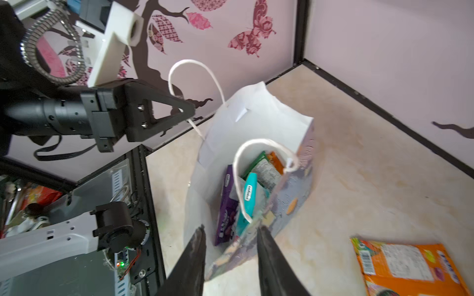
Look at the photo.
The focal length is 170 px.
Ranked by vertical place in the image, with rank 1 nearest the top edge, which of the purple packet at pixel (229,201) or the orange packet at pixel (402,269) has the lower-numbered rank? the purple packet
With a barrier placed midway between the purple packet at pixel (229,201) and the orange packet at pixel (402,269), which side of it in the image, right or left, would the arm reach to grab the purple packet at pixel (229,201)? left
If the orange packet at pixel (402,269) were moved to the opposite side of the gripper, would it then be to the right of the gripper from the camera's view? no
